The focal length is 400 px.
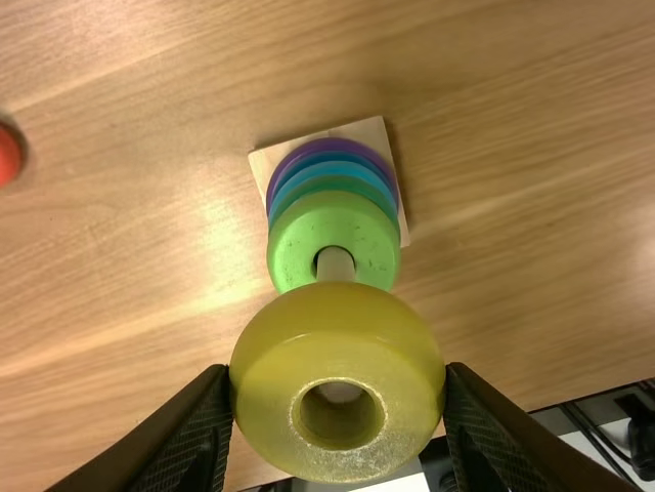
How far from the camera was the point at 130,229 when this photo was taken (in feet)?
0.893

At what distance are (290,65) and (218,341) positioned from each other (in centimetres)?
20.1

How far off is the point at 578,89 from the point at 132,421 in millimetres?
408

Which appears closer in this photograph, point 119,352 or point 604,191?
point 604,191

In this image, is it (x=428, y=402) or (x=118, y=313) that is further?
(x=118, y=313)

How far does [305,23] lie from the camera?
0.233 m

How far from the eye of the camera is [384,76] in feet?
0.800

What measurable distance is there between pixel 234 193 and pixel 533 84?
0.202 metres

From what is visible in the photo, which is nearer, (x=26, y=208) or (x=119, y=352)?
(x=26, y=208)

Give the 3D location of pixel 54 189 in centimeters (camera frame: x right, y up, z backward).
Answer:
(-18.3, 3.6, -26.2)

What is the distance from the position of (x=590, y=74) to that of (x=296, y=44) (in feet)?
0.597

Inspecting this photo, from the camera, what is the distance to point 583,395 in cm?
32.6

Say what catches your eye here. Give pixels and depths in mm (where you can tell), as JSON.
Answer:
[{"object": "peg", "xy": [335, 265], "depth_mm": 135}, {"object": "light green ring", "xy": [298, 237]}, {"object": "purple ring", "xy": [331, 145]}, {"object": "dark green ring", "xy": [343, 185]}, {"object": "yellow ring", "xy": [337, 462]}]

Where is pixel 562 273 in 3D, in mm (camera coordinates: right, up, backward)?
(169, -21, -290)

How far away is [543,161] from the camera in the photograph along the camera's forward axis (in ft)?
0.863

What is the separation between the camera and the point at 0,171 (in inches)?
9.47

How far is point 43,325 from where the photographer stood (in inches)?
11.61

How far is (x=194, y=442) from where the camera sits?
70 millimetres
